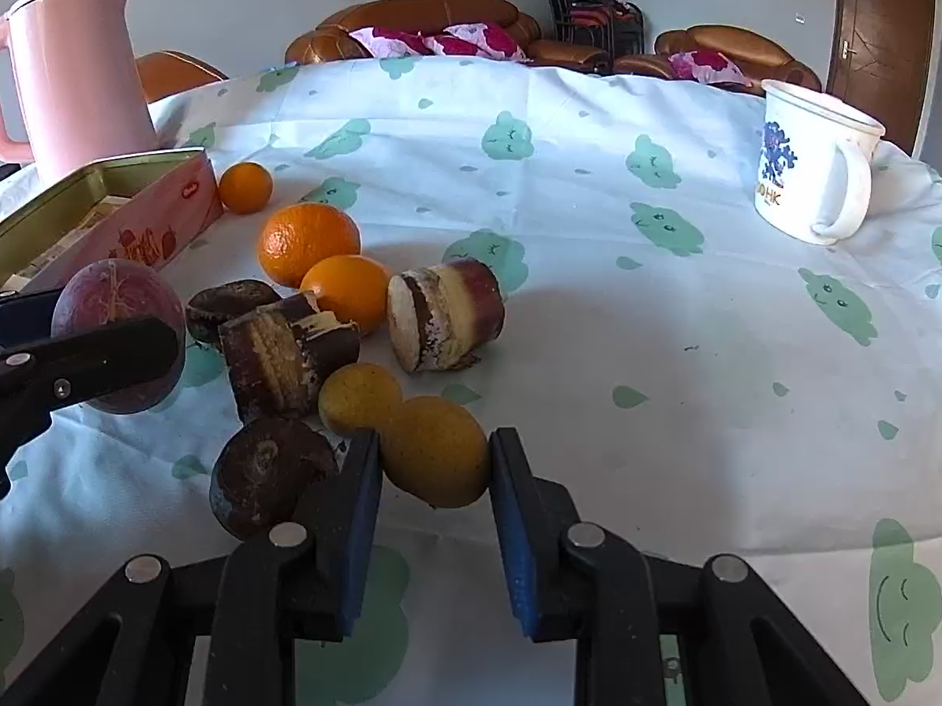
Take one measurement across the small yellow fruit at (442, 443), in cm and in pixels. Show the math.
Real span ≈ 2.4 cm
Edges: (414, 495), (462, 407)
Span in pixels = √((462 − 414)² + (495 − 407)²) = 100 px
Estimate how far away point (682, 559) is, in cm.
11.5
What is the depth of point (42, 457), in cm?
14.8
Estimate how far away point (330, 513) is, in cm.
8.4
